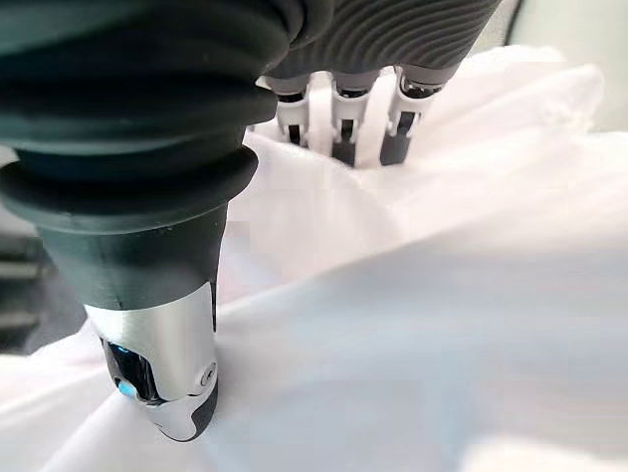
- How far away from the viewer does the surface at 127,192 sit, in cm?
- 7.9 centimetres
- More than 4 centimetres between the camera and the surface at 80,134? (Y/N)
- Y
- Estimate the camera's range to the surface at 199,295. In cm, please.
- 11.5 centimetres
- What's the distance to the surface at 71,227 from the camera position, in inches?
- 3.1 inches
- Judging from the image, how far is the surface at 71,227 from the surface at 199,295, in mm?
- 47 millimetres
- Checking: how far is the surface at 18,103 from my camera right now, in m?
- 0.051 metres
